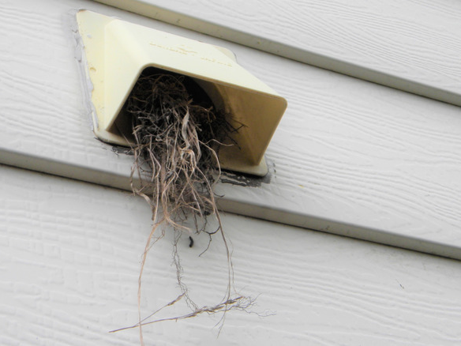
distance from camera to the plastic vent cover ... 67.6 cm
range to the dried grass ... 66.4 cm
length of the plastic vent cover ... 18.1 cm
